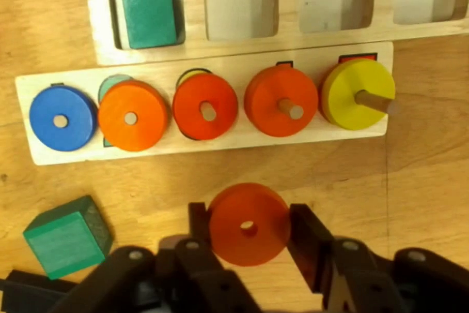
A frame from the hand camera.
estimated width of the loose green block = 4.8 cm.
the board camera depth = 21.8 cm.
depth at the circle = 17.2 cm.
